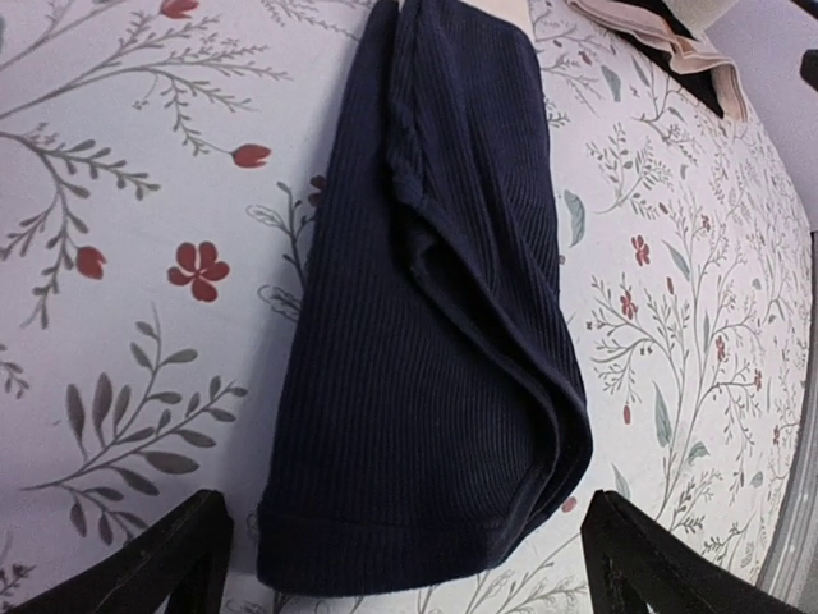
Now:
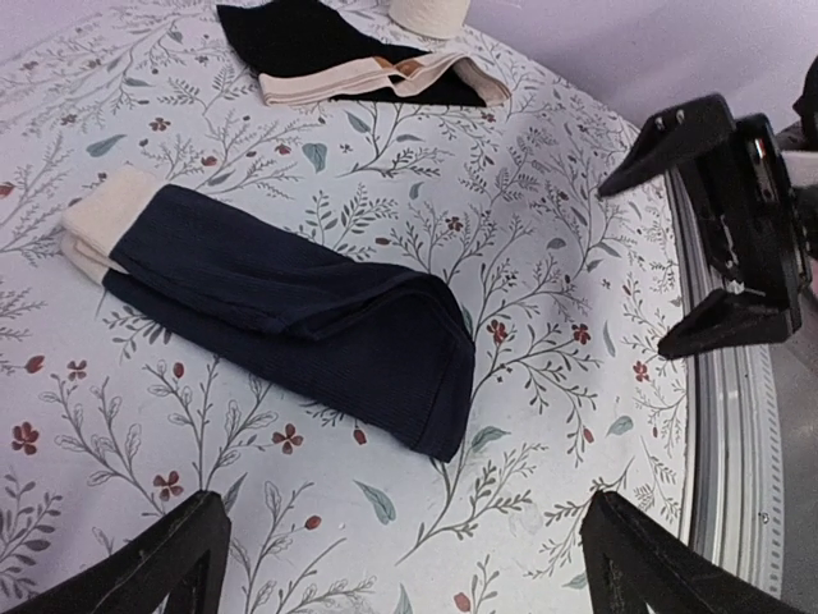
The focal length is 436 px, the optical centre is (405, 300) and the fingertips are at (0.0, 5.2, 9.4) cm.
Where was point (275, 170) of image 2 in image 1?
[580, 75]
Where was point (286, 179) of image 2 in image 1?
[591, 92]
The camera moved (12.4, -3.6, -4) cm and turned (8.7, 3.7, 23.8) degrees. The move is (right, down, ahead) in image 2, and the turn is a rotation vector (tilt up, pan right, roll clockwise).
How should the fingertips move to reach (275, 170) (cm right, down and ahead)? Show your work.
Same point in image 1: (580, 75)
Lens distortion: too large to triangulate
Depth ≈ 28.5 cm
Right of the camera ≈ -9.0 cm
Down from the camera ≈ -9.0 cm
From the fingertips = (right, down, depth) − fingertips = (-9.0, -9.0, 28.5) − (0.0, 5.2, 9.4) = (-9.0, -14.2, 19.1) cm
Would the fingertips close on that exact spot? no
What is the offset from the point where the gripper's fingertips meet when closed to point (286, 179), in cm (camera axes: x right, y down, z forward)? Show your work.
Same point in image 1: (591, 92)
Lens distortion: too large to triangulate
Depth ≈ 28.4 cm
Right of the camera ≈ -8.1 cm
Down from the camera ≈ -8.3 cm
From the fingertips = (right, down, depth) − fingertips = (-8.1, -8.3, 28.4) − (0.0, 5.2, 9.4) = (-8.1, -13.5, 19.0) cm
Would the fingertips close on that exact spot? no
